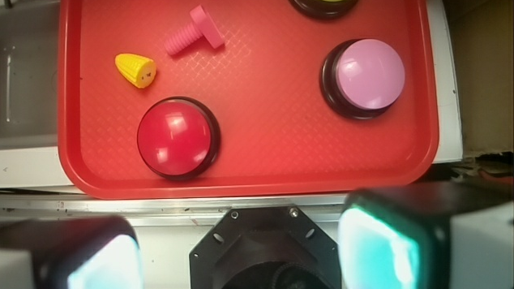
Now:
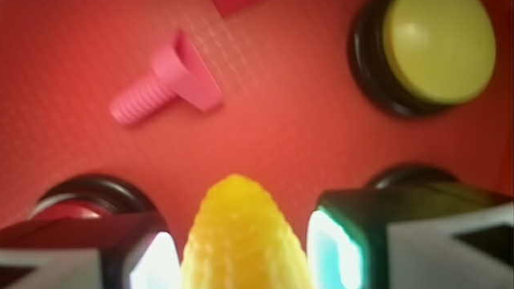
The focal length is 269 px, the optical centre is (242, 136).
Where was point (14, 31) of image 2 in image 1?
[102, 35]
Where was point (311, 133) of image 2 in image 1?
[281, 44]
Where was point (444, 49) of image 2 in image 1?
out of view
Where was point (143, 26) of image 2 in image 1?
[174, 14]
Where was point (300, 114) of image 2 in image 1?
[271, 35]
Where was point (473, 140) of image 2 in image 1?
[380, 24]
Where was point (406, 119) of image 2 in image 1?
[333, 22]
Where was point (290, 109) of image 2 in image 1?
[265, 34]
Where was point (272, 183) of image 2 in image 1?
[268, 77]
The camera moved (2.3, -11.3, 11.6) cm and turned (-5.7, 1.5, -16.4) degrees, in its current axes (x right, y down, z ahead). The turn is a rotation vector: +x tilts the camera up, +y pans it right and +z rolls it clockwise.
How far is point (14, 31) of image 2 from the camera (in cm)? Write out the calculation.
Same point in image 1: (102, 35)
Lens distortion: too large to triangulate
Depth ≈ 15.5 cm
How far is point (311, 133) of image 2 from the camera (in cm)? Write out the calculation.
Same point in image 1: (281, 44)
Lens distortion: small
With the camera's turn undone = (281, 44) rotated by (5.7, -1.5, 16.4) degrees = (304, 28)
Parallax in y = 28 − 133 = -105 px
Pixels from centre = 28 − 136 = -108 px
Depth = (focal length × move down − pixels from centre × move ahead) ÷ parallax = (269 × (-11.3) − (-108) × 11.6) ÷ (-105) = (-3039.7 − (-1252.8)) ÷ (-105) = -1786.9 ÷ (-105) = 17.0 cm
